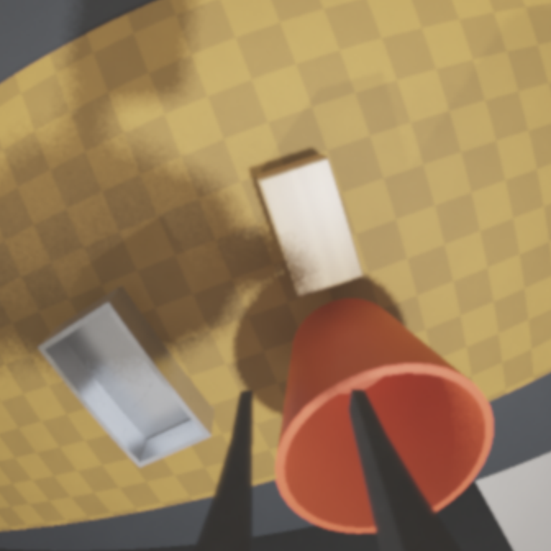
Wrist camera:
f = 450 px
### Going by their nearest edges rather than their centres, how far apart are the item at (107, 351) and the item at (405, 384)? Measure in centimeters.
5

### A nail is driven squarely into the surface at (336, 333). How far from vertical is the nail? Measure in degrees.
82

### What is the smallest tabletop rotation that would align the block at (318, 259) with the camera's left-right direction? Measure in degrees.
71

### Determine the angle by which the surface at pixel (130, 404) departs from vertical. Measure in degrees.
89

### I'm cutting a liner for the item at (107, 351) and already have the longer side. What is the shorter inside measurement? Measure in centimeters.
4

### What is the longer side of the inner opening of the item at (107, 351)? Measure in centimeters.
8

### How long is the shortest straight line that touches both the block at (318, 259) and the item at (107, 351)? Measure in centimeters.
7

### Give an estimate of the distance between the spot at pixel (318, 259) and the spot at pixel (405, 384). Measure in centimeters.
8

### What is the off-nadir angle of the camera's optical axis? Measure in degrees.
19

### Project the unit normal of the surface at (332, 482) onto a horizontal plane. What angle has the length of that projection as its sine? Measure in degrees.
82

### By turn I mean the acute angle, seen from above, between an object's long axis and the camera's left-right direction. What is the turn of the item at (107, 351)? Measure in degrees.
60

